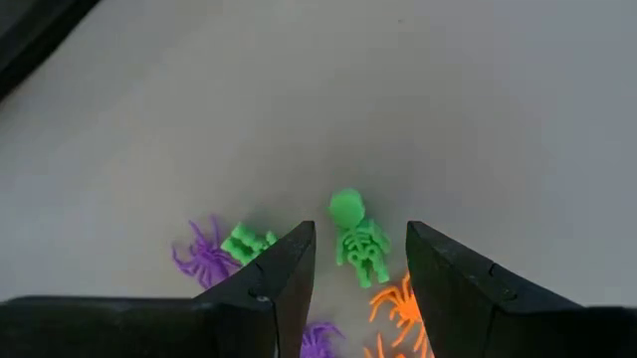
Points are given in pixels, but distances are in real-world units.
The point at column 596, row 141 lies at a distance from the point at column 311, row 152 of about 93 mm.
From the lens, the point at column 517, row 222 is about 110 mm away.
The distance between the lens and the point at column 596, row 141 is 103 mm.
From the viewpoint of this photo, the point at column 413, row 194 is 112 mm away.
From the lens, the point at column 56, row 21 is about 111 mm away.
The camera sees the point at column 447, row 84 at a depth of 104 mm.
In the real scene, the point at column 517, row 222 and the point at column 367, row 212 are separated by 51 mm, point to point.
